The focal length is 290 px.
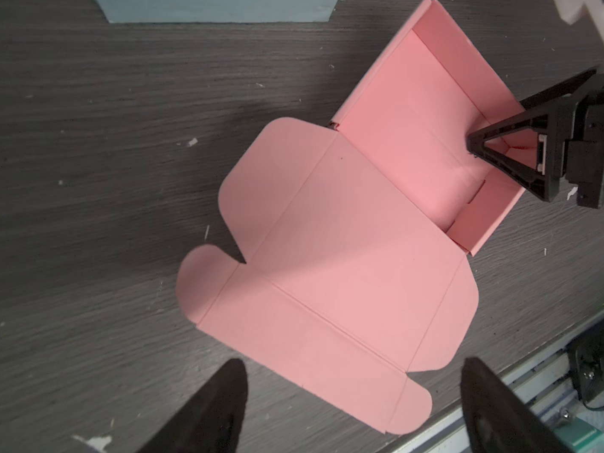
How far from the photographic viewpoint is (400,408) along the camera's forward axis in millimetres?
177

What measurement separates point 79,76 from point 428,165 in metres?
0.251

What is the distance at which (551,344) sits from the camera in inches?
11.72

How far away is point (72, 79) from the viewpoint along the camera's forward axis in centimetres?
19.1

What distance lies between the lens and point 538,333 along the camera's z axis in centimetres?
29.2

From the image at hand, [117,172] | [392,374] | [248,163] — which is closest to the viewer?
[248,163]

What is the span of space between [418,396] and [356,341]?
0.062 m

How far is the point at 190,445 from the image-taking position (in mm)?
81

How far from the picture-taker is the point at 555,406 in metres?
0.294

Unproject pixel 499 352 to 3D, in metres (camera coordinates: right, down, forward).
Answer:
(0.210, 0.126, 0.278)

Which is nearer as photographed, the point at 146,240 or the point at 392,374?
the point at 392,374

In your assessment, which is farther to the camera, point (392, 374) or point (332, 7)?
point (332, 7)

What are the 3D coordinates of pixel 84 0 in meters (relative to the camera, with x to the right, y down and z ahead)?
(-0.128, -0.127, 0.191)

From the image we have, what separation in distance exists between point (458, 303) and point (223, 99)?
0.214 m

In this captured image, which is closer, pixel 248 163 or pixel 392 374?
pixel 248 163

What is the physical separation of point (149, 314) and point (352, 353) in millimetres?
131

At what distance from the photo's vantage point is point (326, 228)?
0.522ft

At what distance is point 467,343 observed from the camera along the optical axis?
267mm

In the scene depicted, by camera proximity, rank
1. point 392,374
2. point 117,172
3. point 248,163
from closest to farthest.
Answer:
point 248,163, point 392,374, point 117,172

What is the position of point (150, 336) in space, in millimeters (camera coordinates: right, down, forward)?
(-93, 64, 204)

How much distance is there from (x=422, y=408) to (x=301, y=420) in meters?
0.094

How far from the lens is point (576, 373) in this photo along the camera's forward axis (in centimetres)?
29.8

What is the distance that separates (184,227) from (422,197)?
19.1 centimetres
